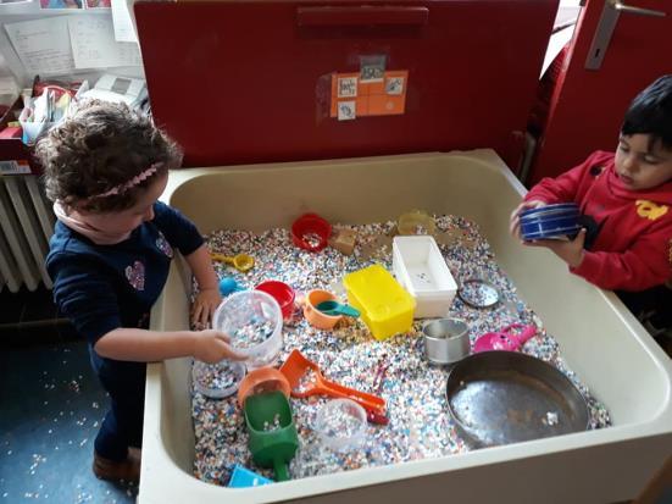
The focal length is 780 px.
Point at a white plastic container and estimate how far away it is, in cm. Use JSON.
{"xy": [423, 275], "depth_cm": 169.3}
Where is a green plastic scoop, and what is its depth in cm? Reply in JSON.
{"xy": [271, 431], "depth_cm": 131.3}
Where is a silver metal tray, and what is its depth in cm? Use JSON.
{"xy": [512, 399], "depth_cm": 143.9}
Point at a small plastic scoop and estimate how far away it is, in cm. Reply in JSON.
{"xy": [327, 387], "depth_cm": 142.4}
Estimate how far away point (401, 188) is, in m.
1.83
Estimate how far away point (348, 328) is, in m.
1.56
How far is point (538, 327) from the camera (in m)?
1.60
